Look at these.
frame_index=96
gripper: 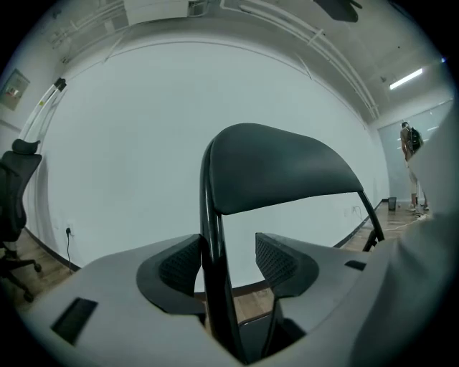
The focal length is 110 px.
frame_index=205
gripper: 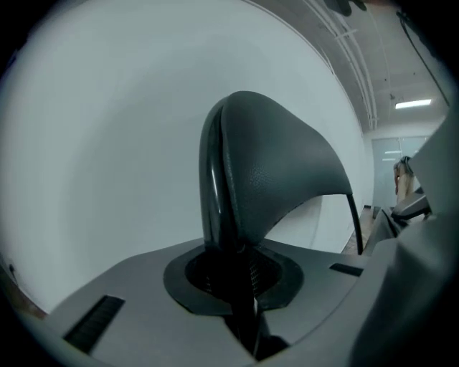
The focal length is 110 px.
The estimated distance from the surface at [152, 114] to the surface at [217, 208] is 15 centimetres.
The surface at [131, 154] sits 11 centimetres from the camera.
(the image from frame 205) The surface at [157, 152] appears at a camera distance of 12 centimetres.
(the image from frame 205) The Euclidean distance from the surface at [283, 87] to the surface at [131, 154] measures 36 centimetres.
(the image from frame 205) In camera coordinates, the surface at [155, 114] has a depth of 12 centimetres.
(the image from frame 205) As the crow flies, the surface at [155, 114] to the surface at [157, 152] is 6 centimetres.
